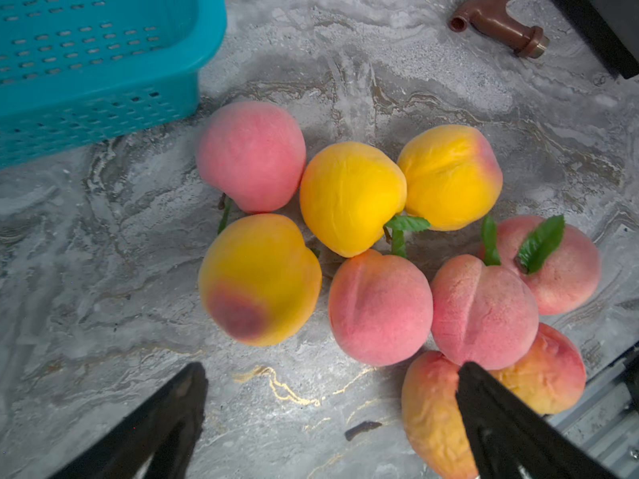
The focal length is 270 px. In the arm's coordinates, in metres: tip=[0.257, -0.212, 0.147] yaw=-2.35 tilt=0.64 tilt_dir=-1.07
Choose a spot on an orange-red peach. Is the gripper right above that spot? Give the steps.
Orange-red peach: at (381, 300)
Spot straight below the gripper: (307, 326)
Offset right in the image ≈ 0.045 m
Offset up in the image ≈ 0.017 m
Image right, in the arm's axes = (cos(yaw), sin(yaw)) = (cos(-2.35), sin(-2.35)) = (-0.703, -0.711)
Image up, in the arm's axes = (-sin(yaw), cos(yaw)) = (0.711, -0.703)
Move = offset right × image right + offset up × image up = 0.045 × (-0.703, -0.711) + 0.017 × (0.711, -0.703) = (-0.020, -0.044) m
Goal = tip + move = (0.257, -0.212) + (-0.020, -0.044) = (0.237, -0.256) m
Length of the move = √((-0.020)² + (-0.044)²) = 0.048 m
Lined up (within 0.02 m)? 0.048 ≥ 0.02, so no
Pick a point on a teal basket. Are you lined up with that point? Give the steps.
Teal basket: at (58, 102)
Spot straight below the gripper: (307, 326)
Offset right in the image ≈ -0.115 m
Offset up in the image ≈ 0.102 m
Image right, in the arm's axes = (cos(yaw), sin(yaw)) = (cos(-2.35), sin(-2.35)) = (-0.703, -0.711)
Image up, in the arm's axes = (-sin(yaw), cos(yaw)) = (0.711, -0.703)
Move = offset right × image right + offset up × image up = -0.115 × (-0.703, -0.711) + 0.102 × (0.711, -0.703) = (0.153, 0.010) m
Goal = tip + move = (0.257, -0.212) + (0.153, 0.010) = (0.410, -0.202) m
Length of the move = √(0.153² + 0.010²) = 0.153 m
Lined up (within 0.02 m)? 0.153 ≥ 0.02, so no
